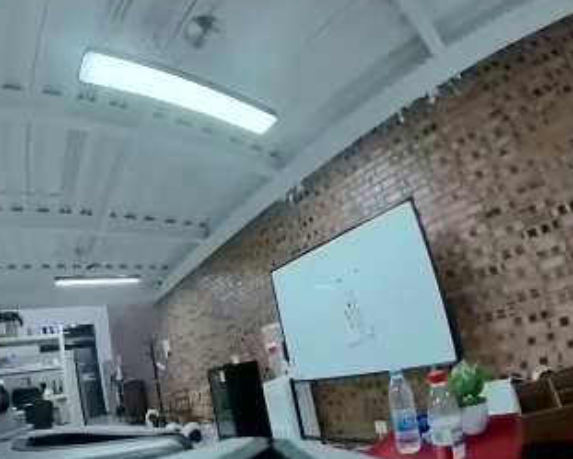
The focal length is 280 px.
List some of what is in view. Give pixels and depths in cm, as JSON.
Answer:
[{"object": "red-capped bottle", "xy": [444, 428], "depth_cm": 40.2}]

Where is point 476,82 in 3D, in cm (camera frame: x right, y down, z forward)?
(122.8, -102.8, 163.6)

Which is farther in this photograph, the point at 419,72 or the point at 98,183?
the point at 98,183

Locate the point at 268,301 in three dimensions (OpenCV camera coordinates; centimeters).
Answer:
(-18.3, 71.2, 270.4)

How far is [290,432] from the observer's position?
182.1cm

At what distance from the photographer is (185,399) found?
3292mm

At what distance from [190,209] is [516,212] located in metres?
3.259

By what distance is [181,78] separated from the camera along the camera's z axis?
146.6 centimetres

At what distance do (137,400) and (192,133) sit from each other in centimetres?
577.0

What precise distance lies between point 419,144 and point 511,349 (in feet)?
4.661

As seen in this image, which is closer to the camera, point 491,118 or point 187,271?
point 491,118

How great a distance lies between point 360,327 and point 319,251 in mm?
595

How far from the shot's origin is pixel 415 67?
2.038 meters

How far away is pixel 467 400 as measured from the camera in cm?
57.9

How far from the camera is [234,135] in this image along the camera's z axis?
2.549 metres

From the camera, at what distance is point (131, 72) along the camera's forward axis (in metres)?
1.322

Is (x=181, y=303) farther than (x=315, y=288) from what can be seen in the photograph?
Yes

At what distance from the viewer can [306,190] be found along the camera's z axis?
256.4 centimetres
